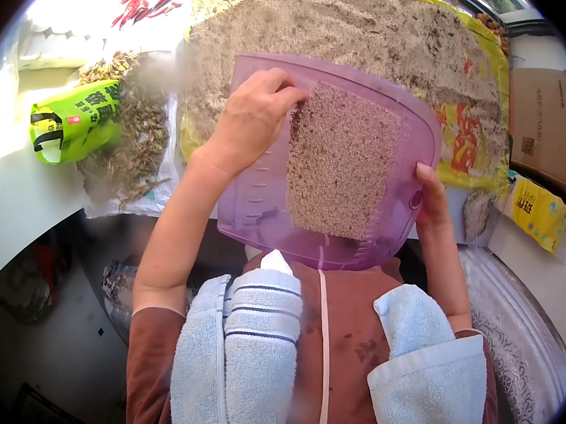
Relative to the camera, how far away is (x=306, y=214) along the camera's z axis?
0.316m

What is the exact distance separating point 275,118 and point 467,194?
64.1cm

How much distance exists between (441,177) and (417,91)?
242 mm

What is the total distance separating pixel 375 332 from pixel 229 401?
13.2 cm

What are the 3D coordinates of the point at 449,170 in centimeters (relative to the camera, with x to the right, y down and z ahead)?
(46.2, -12.4, 46.9)

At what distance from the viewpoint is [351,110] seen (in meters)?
0.242

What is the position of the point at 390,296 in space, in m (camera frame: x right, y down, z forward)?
(0.100, 0.077, 0.173)

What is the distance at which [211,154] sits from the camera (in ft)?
0.666

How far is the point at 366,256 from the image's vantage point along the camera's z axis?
0.873 ft

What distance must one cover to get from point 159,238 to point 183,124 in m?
0.354

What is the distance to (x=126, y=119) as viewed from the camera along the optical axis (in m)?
0.448

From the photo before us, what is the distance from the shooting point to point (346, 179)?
276mm

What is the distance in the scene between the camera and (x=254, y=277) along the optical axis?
0.633ft

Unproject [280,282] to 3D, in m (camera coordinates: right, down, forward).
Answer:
(-0.002, 0.062, 0.187)

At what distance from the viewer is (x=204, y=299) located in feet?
0.687

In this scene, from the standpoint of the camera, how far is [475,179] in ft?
1.535

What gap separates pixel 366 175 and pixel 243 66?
0.695ft

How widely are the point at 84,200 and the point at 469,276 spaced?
136.6cm
